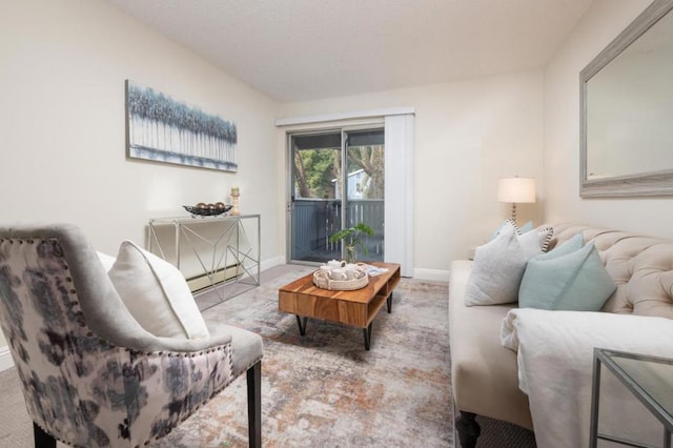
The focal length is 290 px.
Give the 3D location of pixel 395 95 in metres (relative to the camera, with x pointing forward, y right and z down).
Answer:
(3.69, 0.77, -1.66)

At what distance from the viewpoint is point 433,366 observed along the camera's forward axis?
5.41 feet

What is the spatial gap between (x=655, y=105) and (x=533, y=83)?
209 cm

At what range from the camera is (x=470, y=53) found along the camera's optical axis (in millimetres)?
2799

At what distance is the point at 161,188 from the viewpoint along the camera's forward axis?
258 centimetres

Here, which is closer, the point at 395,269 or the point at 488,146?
the point at 395,269

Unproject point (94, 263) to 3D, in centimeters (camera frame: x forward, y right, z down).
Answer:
(62, -52, 9)

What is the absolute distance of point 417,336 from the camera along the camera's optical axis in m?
2.02

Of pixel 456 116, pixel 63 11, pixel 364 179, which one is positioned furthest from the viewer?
pixel 364 179

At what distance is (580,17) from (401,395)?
10.0 ft

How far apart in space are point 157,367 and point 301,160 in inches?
154

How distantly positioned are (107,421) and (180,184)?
2435 millimetres

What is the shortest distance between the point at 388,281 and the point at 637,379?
1.64m

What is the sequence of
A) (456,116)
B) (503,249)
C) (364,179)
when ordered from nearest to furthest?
(503,249) → (456,116) → (364,179)

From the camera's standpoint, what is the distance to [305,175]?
4.40 m

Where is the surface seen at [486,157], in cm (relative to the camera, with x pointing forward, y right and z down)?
(335, 175, -78)

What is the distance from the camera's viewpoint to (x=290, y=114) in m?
4.27

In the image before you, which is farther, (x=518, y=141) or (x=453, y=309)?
(x=518, y=141)

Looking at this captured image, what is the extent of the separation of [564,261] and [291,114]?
12.9 ft

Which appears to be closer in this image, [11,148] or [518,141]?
[11,148]

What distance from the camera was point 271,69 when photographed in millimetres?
3193

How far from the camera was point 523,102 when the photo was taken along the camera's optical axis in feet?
10.4

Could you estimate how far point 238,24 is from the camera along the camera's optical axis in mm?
2365
